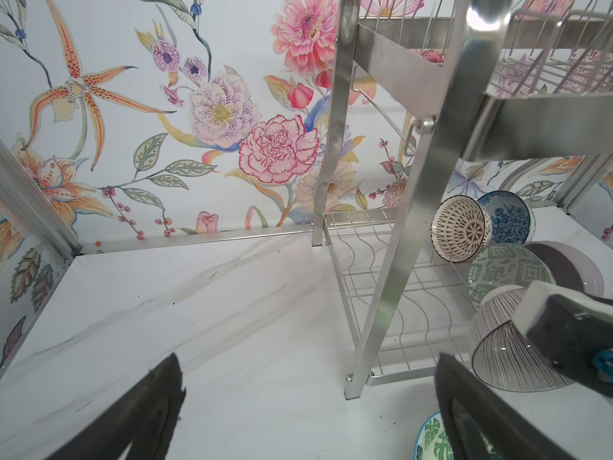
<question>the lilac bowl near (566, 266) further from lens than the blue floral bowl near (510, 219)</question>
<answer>No.</answer>
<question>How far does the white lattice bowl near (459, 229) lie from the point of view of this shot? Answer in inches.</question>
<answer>About 18.6 inches.</answer>
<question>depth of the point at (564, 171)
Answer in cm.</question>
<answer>About 65.4 centimetres.</answer>
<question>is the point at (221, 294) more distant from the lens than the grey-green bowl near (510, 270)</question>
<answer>Yes.</answer>
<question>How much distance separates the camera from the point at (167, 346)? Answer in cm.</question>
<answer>About 39.6 centimetres.</answer>
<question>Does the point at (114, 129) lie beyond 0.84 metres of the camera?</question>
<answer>No.</answer>
